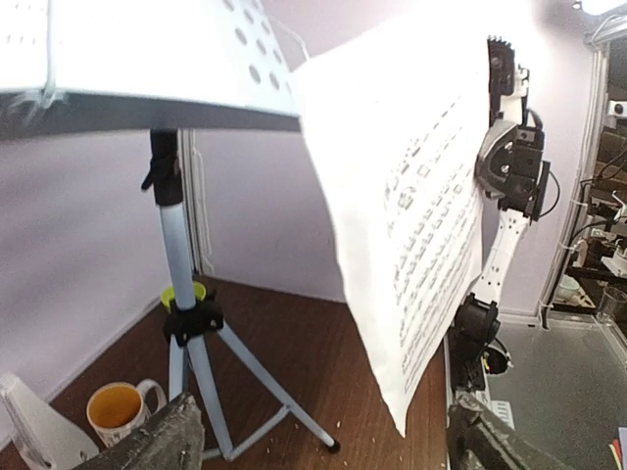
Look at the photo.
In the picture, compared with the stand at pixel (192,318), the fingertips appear lower.
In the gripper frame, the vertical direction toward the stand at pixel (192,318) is down.
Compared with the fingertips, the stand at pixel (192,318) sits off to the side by 5 inches to the left.
